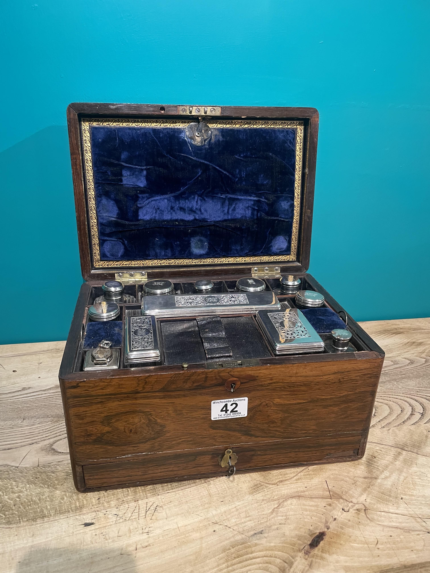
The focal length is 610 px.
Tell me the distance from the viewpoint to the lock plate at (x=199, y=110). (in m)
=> 0.692
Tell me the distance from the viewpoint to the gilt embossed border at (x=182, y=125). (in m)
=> 0.719
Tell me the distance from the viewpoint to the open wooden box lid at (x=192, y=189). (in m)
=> 0.746
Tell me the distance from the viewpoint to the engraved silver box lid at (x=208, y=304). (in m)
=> 0.706
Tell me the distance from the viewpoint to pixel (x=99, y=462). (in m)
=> 0.593
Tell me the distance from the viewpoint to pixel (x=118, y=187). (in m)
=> 0.725
